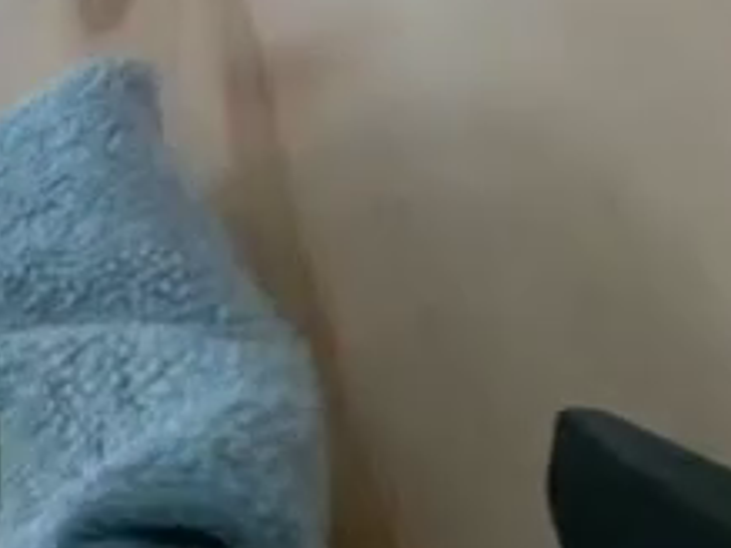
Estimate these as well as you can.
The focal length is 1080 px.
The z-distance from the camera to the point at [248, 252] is 20 cm.
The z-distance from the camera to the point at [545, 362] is 17 cm.
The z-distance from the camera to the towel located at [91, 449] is 14 cm.
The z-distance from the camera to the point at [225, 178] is 21 cm.
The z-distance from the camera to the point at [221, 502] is 14 cm.
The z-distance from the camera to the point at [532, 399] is 17 cm.
